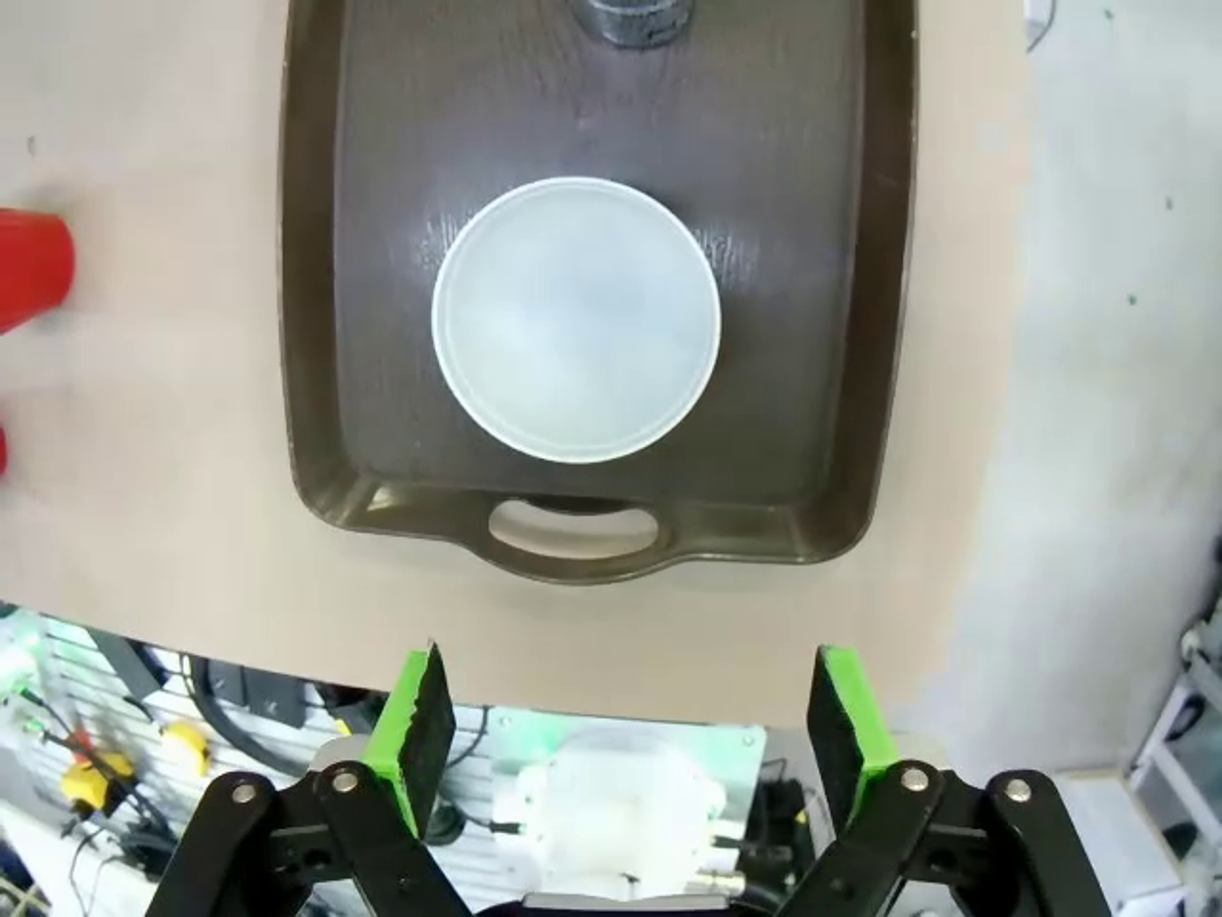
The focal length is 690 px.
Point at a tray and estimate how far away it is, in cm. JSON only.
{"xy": [766, 125], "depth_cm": 28.1}
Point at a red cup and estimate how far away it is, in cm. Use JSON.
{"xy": [35, 243], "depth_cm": 28.4}
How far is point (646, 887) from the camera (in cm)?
46.2
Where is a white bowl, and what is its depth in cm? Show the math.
Pixel: (575, 295)
Edges: (474, 218), (677, 420)
Apparent size = √((677 − 474)² + (420 − 218)²) = 286 px
True size ≈ 11.5 cm
Depth = focal length × true size / apparent size = 690 × 11.5 / 286 = 27.7 cm
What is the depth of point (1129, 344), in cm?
113.4
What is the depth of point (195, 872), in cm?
8.0
